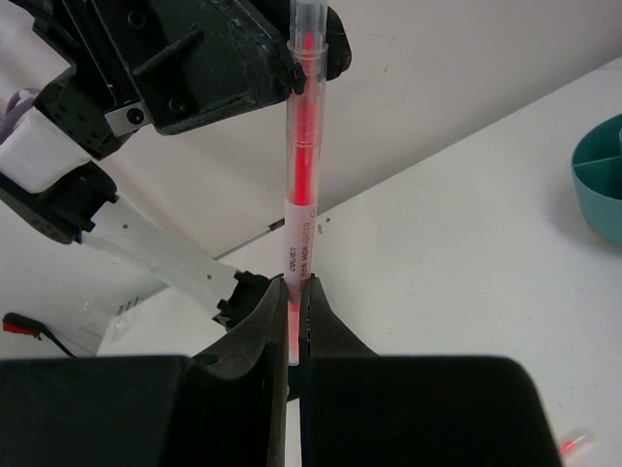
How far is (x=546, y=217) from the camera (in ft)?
1.629

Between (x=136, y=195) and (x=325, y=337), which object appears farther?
(x=136, y=195)

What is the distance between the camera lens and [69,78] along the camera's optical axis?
0.234 meters

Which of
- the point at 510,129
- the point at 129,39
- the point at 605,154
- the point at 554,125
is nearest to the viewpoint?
the point at 129,39

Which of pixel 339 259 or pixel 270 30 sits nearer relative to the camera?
pixel 270 30

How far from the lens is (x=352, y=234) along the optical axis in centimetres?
69.5

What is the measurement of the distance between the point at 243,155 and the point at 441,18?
411mm

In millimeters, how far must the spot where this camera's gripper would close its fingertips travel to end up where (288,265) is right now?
12

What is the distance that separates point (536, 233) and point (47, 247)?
0.988m

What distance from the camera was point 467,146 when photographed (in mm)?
674

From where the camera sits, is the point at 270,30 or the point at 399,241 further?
the point at 399,241

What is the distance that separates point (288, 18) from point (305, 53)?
0.011 m

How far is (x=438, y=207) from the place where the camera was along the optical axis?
61.8cm

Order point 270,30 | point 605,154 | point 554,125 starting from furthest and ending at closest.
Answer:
point 554,125
point 605,154
point 270,30

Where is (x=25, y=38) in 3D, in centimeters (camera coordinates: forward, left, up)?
(58.1, 43.9, 30.2)

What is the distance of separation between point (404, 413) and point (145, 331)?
95.8cm

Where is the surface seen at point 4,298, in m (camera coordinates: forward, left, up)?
(0.984, 0.800, -0.161)

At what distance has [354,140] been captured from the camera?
0.730 m

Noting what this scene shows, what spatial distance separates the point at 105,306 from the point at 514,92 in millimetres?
1060

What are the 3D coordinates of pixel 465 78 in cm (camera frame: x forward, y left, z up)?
(66.3, -26.5, 27.4)

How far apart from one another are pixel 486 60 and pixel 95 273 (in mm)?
967

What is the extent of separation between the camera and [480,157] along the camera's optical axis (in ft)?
2.100

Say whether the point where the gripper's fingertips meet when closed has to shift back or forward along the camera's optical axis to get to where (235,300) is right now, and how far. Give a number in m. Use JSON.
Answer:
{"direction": "forward", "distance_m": 0.353}

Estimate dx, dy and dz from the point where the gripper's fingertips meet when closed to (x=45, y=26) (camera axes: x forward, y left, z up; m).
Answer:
(0.070, 0.149, 0.140)

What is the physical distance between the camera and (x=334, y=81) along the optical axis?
659 mm

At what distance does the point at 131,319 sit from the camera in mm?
953

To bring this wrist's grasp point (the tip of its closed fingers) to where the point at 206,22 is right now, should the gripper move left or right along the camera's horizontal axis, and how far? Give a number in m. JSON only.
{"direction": "left", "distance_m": 0.023}
